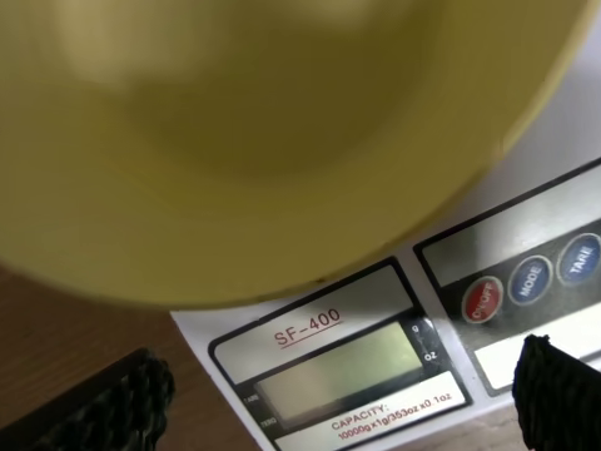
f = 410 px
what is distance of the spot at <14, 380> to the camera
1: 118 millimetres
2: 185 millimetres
2
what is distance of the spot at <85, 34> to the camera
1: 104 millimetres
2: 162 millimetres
1
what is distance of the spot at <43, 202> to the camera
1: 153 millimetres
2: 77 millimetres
2
